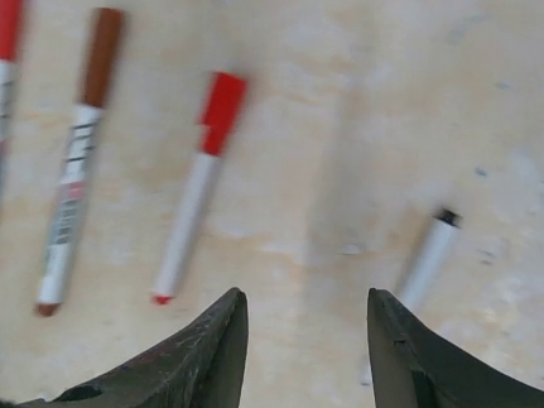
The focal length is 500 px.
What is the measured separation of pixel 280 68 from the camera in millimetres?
214

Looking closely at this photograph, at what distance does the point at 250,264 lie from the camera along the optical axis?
0.223 meters

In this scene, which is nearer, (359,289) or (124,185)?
(359,289)

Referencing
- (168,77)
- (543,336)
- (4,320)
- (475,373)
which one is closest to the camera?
(475,373)

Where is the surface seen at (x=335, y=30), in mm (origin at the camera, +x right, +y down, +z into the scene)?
(27, -72, 208)

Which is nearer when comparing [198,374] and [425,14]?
[198,374]

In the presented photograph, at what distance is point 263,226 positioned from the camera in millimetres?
220

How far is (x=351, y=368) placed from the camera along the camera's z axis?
0.215m

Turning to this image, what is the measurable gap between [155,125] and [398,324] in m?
0.155

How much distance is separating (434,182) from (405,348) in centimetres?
12.1

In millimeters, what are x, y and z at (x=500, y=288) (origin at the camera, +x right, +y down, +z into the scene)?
(97, 36, 199)

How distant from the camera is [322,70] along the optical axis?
21.0cm

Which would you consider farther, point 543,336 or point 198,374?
point 543,336

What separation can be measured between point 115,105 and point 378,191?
12.3 cm

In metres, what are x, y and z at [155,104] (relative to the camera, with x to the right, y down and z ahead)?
(-0.051, -0.044, 0.227)

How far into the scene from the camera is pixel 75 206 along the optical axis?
9.10 inches

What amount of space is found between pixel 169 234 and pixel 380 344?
13.7 cm

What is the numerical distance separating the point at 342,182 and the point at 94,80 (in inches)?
4.52

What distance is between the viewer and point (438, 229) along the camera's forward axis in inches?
7.75

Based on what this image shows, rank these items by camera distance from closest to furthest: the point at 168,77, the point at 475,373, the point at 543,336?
1. the point at 475,373
2. the point at 543,336
3. the point at 168,77

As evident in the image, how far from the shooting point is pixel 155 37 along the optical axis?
22.5 cm

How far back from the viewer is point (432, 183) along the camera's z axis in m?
0.203

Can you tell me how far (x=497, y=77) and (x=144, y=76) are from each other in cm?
15.1
